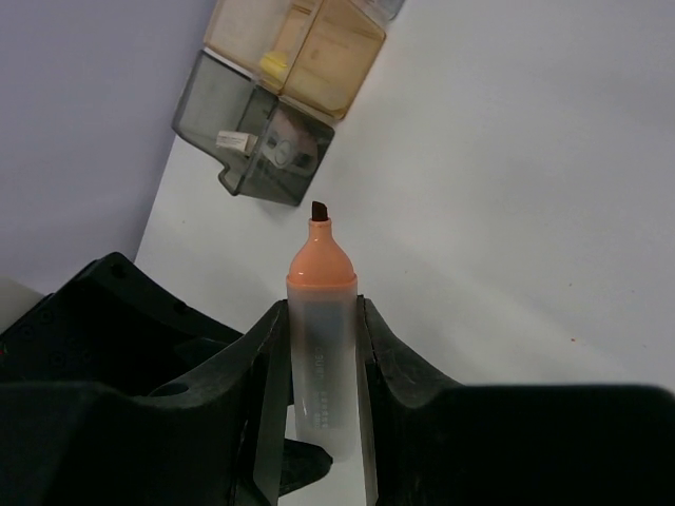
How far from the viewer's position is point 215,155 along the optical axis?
1.268 feet

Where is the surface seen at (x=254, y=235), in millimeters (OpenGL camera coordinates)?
(-81, 19, -399)

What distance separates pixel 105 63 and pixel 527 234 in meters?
0.525

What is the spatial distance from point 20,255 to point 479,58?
60.0 cm

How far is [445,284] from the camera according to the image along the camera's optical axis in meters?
0.250

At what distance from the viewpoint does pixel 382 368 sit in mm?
86

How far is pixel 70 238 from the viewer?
1.878 feet

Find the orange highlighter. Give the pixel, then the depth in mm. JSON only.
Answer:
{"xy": [322, 364], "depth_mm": 143}

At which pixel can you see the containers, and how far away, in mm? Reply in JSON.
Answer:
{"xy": [286, 84], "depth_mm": 286}

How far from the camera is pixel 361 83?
321 mm

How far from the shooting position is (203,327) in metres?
0.191

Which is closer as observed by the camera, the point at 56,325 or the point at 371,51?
the point at 56,325

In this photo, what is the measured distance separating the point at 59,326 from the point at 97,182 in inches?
18.39

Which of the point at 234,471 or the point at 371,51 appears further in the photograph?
the point at 371,51

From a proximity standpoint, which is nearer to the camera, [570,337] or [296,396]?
[296,396]

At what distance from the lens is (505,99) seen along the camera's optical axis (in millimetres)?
239

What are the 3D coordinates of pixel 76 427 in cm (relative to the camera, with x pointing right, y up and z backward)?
(-2.1, -1.4, -3.3)

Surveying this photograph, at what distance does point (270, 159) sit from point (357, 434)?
0.716ft

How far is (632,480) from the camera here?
0.030 m
